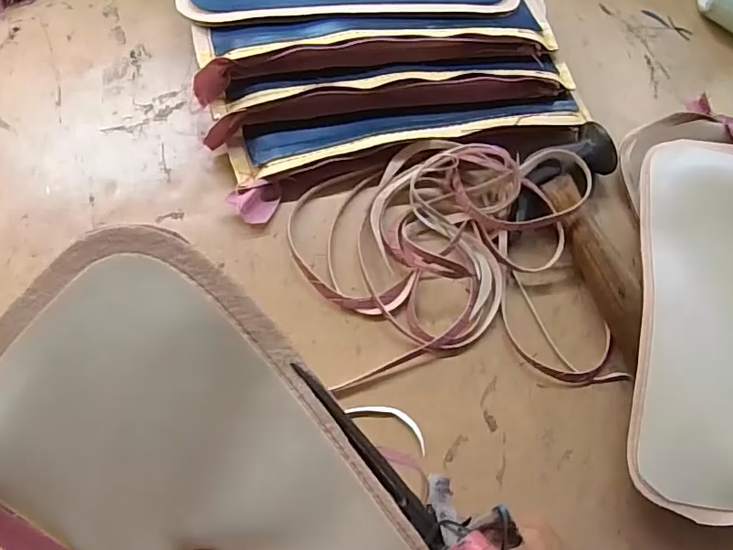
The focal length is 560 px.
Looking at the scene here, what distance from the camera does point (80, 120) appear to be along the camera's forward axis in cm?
32.5

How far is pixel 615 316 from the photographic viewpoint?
299 millimetres

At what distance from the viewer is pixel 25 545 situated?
0.492ft

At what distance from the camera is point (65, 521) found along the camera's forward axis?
161mm

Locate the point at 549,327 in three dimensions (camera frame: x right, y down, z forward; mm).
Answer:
(106, 27, 310)

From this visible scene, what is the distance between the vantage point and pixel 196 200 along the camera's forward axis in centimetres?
31.6

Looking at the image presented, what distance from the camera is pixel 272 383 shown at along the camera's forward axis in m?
0.186

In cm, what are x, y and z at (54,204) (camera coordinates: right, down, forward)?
(-18.8, -4.9, 30.6)

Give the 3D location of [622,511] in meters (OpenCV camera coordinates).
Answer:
(0.159, 0.128, 0.287)

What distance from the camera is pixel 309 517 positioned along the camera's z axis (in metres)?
0.192

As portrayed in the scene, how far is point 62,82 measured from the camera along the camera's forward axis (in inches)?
13.12

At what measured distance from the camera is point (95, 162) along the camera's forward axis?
0.316 m
